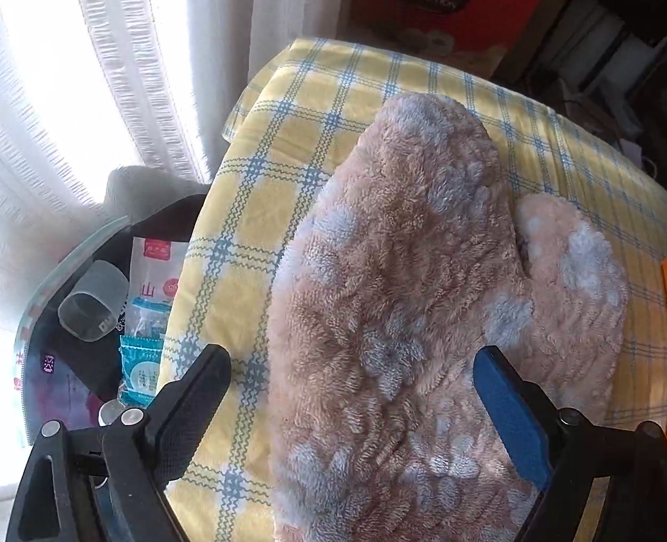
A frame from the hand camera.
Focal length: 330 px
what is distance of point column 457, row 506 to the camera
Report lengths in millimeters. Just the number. 91
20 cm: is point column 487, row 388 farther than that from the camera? no
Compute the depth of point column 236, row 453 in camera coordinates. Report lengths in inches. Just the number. 4.3
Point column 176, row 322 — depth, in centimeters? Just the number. 12.6
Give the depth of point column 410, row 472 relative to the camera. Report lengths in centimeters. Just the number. 9.4
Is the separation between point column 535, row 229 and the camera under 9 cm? no
